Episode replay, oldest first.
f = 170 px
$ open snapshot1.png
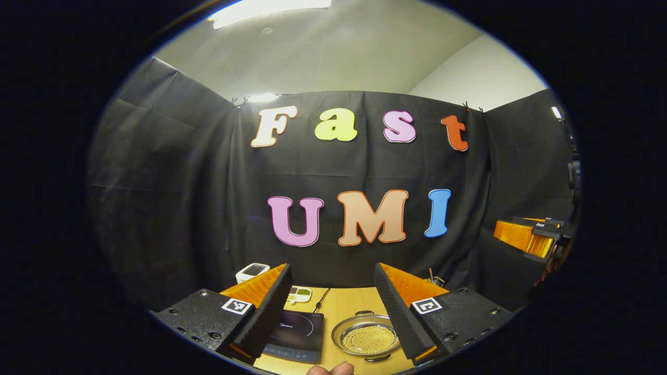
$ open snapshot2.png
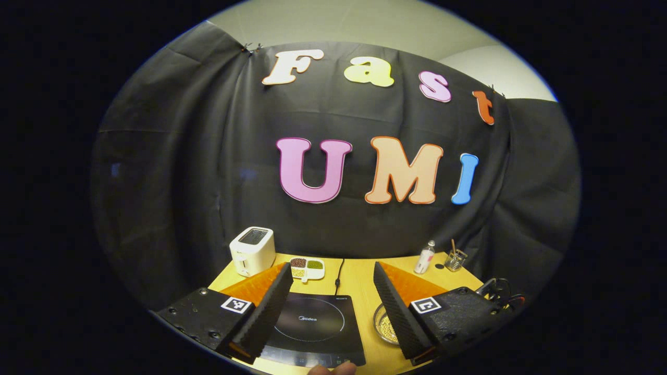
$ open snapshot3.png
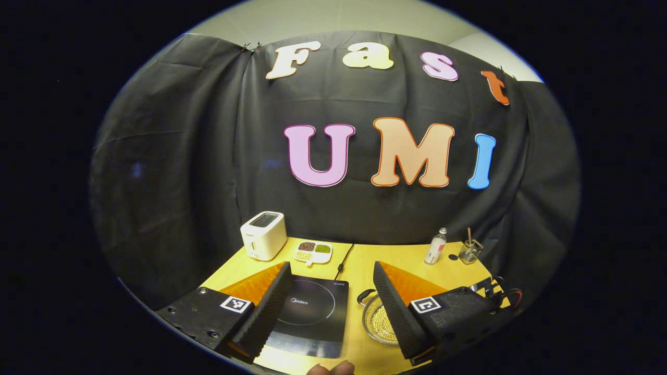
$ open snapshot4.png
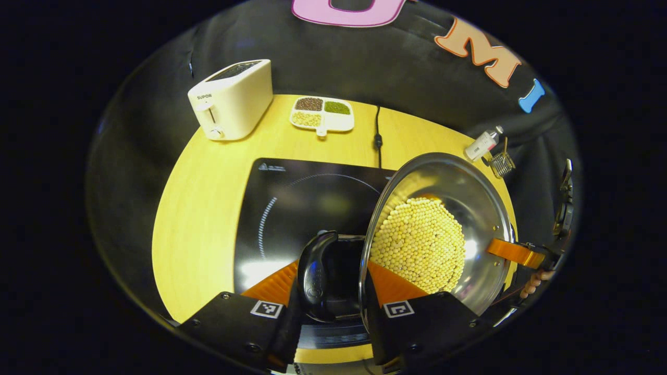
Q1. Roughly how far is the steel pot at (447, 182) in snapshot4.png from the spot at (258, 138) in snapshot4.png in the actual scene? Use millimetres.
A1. 361 mm

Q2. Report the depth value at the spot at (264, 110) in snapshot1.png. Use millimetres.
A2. 878 mm

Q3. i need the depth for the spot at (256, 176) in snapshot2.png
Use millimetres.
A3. 640 mm

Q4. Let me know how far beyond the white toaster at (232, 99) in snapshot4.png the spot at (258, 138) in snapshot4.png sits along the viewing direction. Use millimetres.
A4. 116 mm

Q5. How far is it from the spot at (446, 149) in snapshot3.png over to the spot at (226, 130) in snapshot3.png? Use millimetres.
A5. 1004 mm

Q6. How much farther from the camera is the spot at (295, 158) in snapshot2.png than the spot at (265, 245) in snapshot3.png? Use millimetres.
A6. 85 mm

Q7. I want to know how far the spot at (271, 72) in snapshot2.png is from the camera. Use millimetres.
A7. 556 mm

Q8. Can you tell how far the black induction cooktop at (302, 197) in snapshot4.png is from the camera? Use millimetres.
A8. 230 mm

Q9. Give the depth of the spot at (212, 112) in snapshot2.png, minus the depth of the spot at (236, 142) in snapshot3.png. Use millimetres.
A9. -159 mm

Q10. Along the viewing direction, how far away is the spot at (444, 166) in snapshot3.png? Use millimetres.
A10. 562 mm

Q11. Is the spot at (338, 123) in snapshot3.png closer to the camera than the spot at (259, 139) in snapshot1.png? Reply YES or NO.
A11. YES

